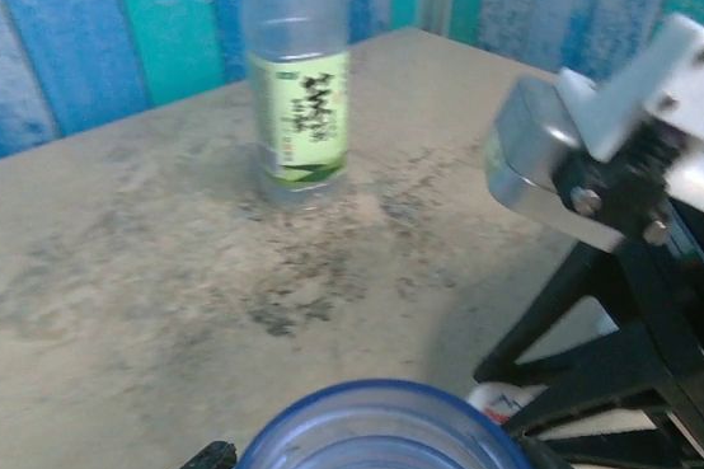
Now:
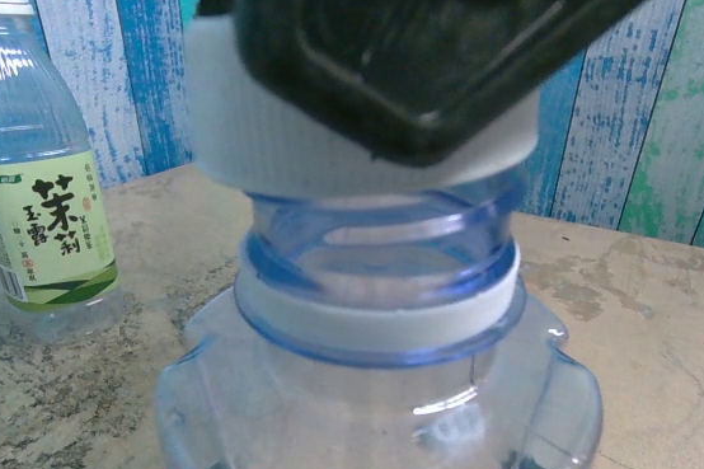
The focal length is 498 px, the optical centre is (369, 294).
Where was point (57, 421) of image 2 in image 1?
[304, 279]
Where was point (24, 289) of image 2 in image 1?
[281, 167]
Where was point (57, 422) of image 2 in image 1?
[304, 280]
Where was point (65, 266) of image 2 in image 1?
[313, 151]
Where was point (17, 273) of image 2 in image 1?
[277, 153]
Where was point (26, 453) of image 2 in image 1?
[286, 300]
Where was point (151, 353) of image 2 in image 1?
[368, 234]
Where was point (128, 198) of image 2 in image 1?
hidden
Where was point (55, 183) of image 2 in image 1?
[319, 80]
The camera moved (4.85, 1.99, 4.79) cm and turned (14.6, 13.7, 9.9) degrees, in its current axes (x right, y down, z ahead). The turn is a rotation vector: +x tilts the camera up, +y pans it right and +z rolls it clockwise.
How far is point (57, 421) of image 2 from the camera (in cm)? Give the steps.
Same point in image 1: (304, 279)
Lens distortion: small
With the camera's turn undone = (304, 279) rotated by (-14.6, -13.7, -9.9) degrees = (182, 435)
Disparity in x = 182 − 57 = 125 px
Pixels from centre = 182 − 369 = -187 px
Depth = (focal length × move right − pixels from centre × move ahead) / disparity = (498 × 4.85 − (-187) × 4.79) / 125 = (2415.3 − (-895.73)) / 125 = 3311.03 / 125 = 26.5 cm
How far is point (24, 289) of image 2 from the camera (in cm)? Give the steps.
Same point in image 1: (281, 167)
Lens distortion: small
With the camera's turn undone = (281, 167) rotated by (-14.6, -13.7, -9.9) degrees = (144, 320)
Disparity in x = 144 − 24 = 120 px
Pixels from centre = 144 − 369 = -225 px
Depth = (focal length × move right − pixels from centre × move ahead) / disparity = (498 × 4.85 − (-225) × 4.79) / 120 = (2415.3 − (-1077.75)) / 120 = 3493.05 / 120 = 29.1 cm
